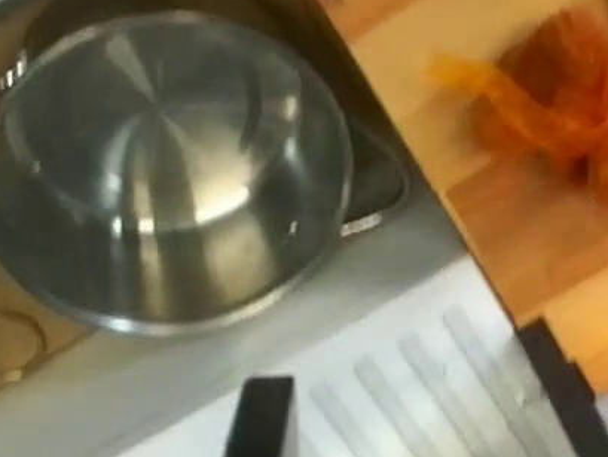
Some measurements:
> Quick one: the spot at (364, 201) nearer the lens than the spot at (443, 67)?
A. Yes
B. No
B
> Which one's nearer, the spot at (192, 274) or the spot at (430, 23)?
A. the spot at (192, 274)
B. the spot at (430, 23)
B
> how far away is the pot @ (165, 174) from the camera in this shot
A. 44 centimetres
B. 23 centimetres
A
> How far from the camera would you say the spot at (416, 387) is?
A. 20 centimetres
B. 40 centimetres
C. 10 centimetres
B
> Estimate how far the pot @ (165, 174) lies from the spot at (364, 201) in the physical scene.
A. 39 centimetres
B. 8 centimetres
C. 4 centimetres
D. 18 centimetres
B
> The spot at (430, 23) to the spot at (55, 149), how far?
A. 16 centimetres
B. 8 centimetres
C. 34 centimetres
A
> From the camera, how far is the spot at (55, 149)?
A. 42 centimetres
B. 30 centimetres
A
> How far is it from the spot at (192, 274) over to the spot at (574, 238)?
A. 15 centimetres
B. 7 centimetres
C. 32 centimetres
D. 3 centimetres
A
